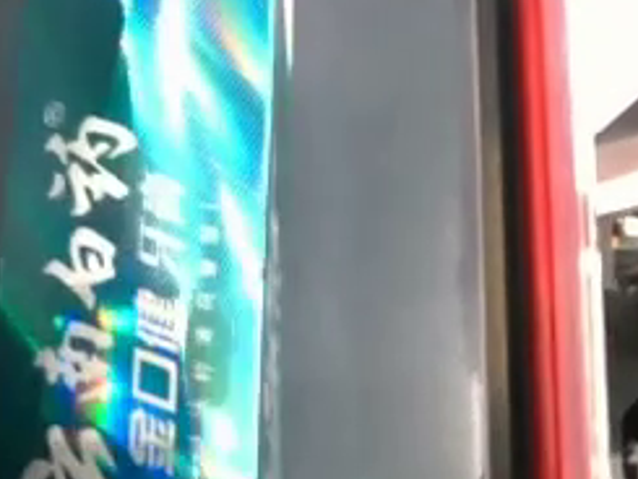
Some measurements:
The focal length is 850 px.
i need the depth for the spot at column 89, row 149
10.4 cm
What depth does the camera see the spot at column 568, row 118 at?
17.4 cm
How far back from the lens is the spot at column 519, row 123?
17.4 cm
